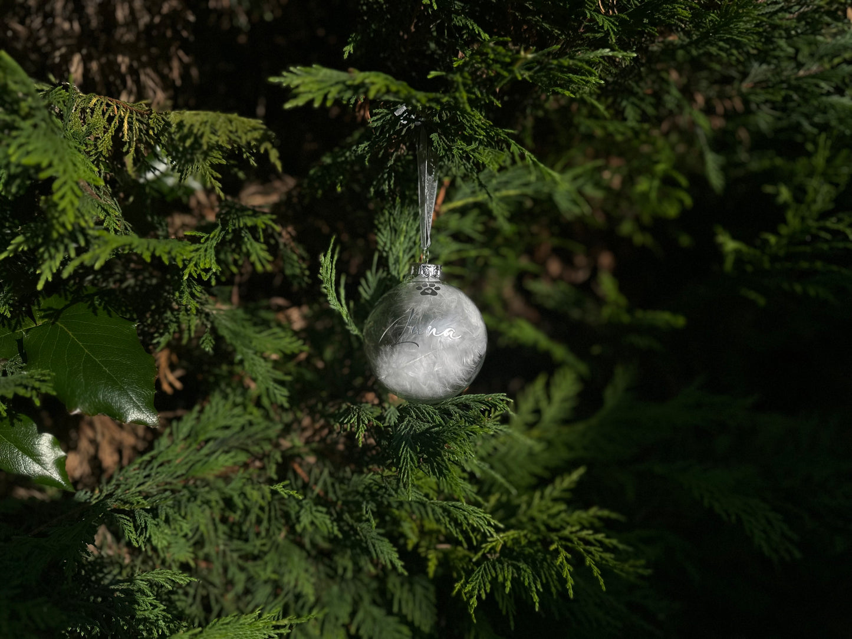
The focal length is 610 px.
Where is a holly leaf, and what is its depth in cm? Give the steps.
Pixel: (94, 362)
Edges: (38, 315), (157, 420)
Size in the image = sqrt((157 - 38)^2 + (420 - 315)^2) = 159 px
True size ≈ 9.8 cm
Distance = focal length * true size / size in the image = 610 * 9.8 / 159 = 37.6 cm
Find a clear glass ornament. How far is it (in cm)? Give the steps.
Pixel: (425, 338)
Edges: (420, 264), (428, 402)
Size in the image = sqrt((428 - 420)^2 + (402 - 264)^2) = 138 px
True size ≈ 8.4 cm
Distance = focal length * true size / size in the image = 610 * 8.4 / 138 = 37.1 cm
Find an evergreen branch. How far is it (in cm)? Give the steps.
Pixel: (331, 285)
Edges: (331, 237), (356, 336)
Size in the image = sqrt((356 - 331)^2 + (336 - 237)^2) = 102 px
True size ≈ 6.6 cm
Distance = focal length * true size / size in the image = 610 * 6.6 / 102 = 39.5 cm
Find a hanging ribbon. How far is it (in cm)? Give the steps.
Pixel: (423, 180)
Edges: (404, 105), (428, 260)
Size in the image = sqrt((428 - 404)^2 + (260 - 105)^2) = 157 px
True size ≈ 10.3 cm
Distance = focal length * true size / size in the image = 610 * 10.3 / 157 = 40.0 cm
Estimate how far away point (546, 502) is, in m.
0.494
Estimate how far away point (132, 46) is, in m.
0.480
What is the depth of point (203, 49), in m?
0.539
